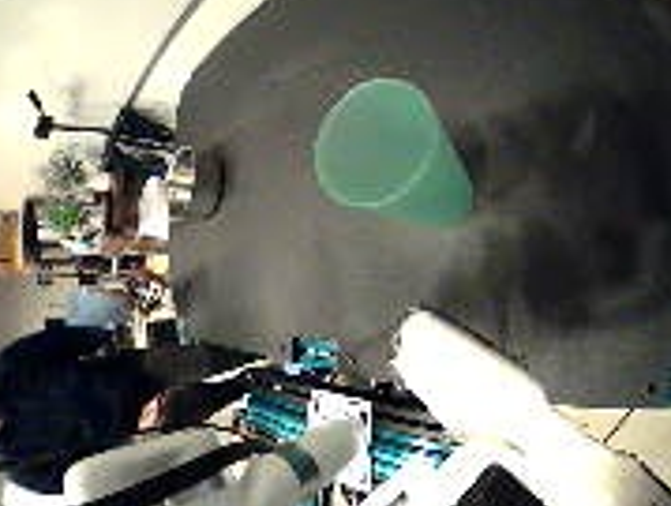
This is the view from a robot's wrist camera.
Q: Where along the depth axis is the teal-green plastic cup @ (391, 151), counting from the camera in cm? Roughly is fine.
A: 27 cm
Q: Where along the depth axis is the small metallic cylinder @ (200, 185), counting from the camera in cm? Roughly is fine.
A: 58 cm
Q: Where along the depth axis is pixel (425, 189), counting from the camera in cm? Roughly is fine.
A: 18 cm
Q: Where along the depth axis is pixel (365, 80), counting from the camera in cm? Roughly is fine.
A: 42 cm
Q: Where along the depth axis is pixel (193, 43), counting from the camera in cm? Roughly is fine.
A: 80 cm
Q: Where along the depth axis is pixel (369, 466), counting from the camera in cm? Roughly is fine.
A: 44 cm
